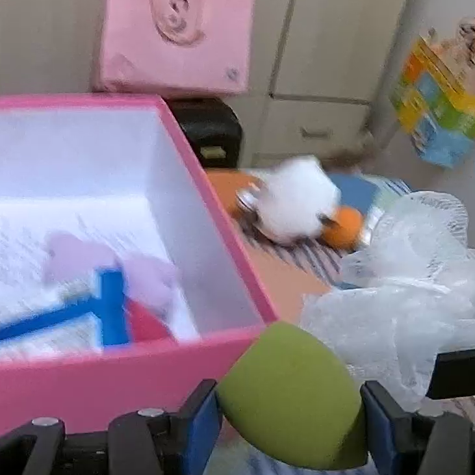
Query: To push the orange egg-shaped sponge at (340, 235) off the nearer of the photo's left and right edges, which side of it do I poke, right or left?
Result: Left
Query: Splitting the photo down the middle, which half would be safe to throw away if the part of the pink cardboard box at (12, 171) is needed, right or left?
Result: Right
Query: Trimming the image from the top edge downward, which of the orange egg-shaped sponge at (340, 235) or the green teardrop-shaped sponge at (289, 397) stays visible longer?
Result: The green teardrop-shaped sponge
